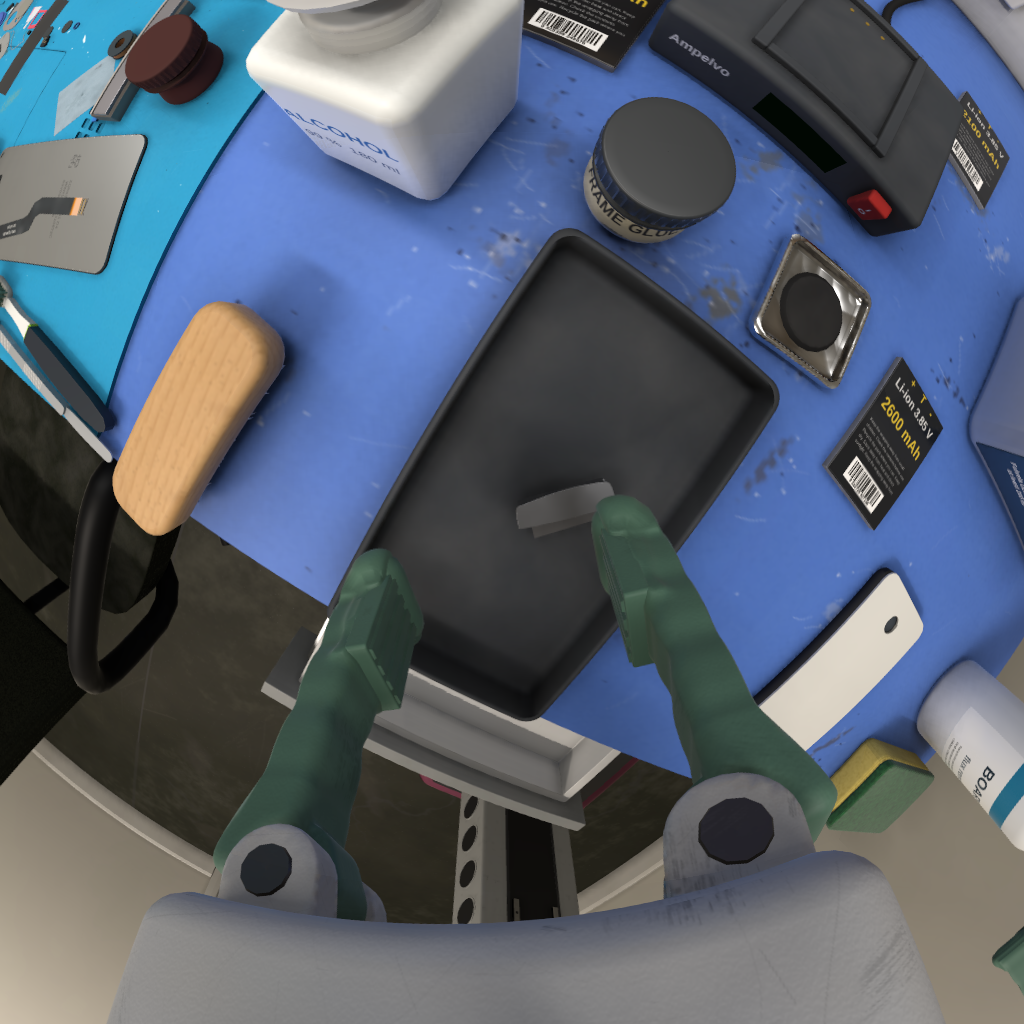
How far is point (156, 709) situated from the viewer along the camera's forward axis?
1.171 m

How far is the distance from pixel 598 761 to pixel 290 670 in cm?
36.6

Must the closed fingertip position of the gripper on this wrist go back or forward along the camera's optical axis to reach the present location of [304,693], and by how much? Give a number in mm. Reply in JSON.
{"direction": "back", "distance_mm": 44}

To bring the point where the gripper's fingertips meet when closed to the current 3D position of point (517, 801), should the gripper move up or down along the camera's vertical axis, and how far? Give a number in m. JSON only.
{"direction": "down", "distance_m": 0.320}

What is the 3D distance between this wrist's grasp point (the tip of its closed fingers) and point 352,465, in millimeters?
83

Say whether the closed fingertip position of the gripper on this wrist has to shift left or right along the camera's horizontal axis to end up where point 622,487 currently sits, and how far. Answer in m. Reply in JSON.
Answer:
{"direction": "right", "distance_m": 0.045}

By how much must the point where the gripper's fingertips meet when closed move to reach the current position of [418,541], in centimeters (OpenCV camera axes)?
(-3.4, -0.5, 5.3)

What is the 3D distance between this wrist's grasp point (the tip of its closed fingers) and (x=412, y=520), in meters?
0.063

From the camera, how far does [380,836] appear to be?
4.382 feet

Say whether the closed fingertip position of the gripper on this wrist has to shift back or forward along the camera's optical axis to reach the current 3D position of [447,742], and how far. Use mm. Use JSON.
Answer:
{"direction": "forward", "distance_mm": 372}

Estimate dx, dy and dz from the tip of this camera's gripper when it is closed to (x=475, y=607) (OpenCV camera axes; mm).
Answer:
(-12, 23, 63)

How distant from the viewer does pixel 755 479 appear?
18.6 centimetres

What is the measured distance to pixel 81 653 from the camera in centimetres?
34.5

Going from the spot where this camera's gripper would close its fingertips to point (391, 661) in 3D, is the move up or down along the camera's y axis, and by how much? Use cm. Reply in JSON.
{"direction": "down", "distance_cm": 1.9}

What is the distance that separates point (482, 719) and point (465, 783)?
9.0cm

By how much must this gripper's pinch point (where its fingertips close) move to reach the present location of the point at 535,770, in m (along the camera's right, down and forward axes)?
(0.032, 0.305, 0.409)

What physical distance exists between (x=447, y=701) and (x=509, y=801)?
14.2 cm

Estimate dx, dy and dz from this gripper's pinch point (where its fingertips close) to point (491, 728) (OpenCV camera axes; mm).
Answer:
(-23, 251, 424)

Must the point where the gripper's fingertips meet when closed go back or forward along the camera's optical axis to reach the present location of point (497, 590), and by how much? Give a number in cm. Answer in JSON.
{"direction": "forward", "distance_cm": 6.1}

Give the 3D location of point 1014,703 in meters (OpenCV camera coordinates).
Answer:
(0.324, 0.123, 0.172)
